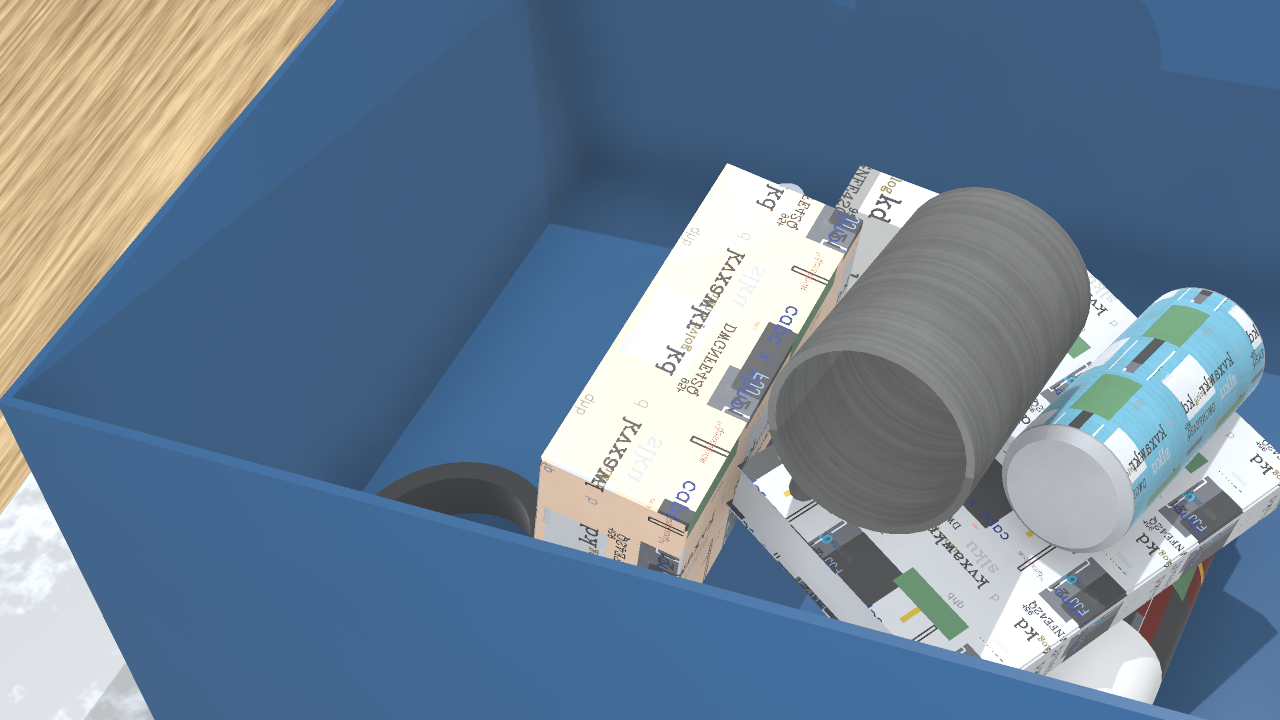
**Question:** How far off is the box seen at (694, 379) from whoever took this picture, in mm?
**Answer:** I'd estimate 947 millimetres.

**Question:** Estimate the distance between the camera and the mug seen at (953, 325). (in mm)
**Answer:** The camera is 856 millimetres from the mug seen at (953, 325).

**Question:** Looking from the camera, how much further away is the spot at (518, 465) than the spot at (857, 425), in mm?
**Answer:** 247 millimetres more distance.

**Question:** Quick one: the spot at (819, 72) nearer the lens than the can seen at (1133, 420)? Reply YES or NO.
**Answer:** NO.

